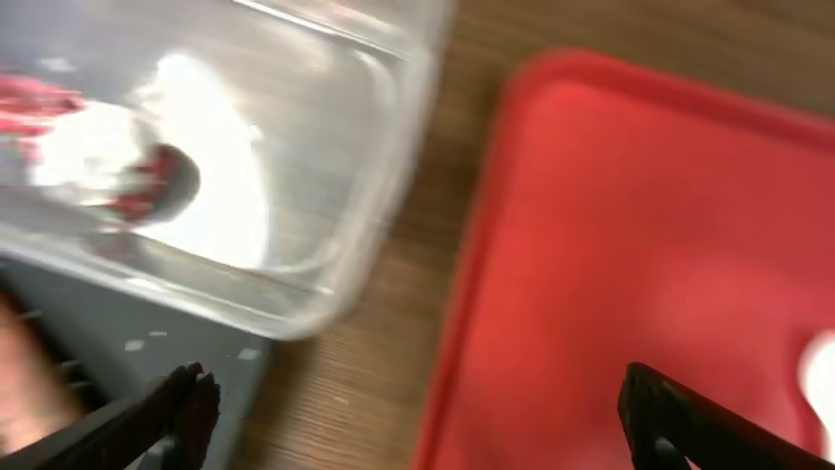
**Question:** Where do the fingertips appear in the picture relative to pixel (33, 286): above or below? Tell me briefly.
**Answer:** In the picture, the fingertips are below pixel (33, 286).

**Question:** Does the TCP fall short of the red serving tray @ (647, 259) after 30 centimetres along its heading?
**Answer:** Nope.

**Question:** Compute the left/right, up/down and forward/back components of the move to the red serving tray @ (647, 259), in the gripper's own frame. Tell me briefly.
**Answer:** Move 149 millimetres right, 61 millimetres down and 167 millimetres forward.

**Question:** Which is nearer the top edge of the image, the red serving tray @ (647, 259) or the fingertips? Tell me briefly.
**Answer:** The red serving tray @ (647, 259) is nearer the top of the image than the fingertips.

